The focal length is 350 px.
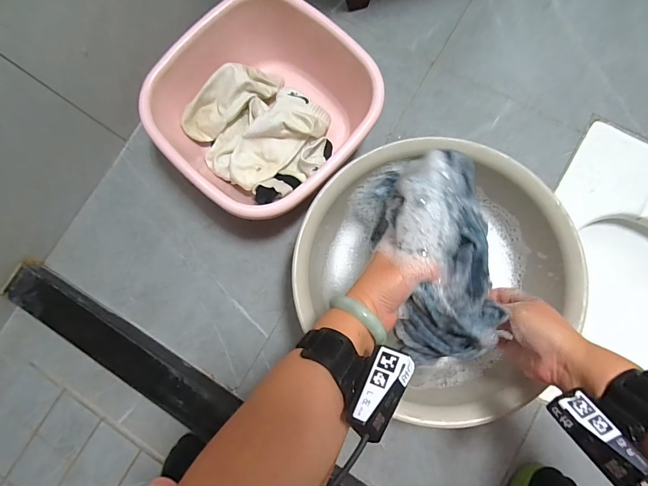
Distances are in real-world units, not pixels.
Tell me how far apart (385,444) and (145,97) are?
23.92 inches

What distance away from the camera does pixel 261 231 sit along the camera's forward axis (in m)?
0.59

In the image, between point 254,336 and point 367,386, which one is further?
point 254,336

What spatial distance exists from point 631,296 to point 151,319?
847mm

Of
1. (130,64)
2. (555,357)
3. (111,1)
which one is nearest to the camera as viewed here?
(555,357)

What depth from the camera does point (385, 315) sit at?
340 mm

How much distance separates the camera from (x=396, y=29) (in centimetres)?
62.4

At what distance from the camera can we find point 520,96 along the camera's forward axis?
58.8 centimetres

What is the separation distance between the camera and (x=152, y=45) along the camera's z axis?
569 millimetres

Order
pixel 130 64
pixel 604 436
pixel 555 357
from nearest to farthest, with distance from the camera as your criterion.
1. pixel 604 436
2. pixel 555 357
3. pixel 130 64

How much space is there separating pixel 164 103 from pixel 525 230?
1.800ft

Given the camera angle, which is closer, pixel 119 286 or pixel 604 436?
pixel 604 436

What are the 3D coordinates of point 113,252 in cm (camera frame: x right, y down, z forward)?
(-34.9, 1.6, 58.5)

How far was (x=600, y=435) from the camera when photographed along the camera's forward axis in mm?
272

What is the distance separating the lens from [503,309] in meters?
0.38

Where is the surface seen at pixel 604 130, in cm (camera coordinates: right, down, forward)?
(45.4, -18.2, 57.1)

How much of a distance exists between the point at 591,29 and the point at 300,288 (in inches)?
25.84

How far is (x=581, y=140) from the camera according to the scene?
572 mm

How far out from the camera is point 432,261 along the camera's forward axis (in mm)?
339

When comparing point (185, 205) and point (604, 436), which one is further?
point (185, 205)

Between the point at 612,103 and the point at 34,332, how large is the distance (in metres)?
1.01

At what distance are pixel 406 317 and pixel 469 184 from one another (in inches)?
5.92

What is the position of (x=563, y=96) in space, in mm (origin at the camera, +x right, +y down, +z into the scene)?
(394, -241, 580)
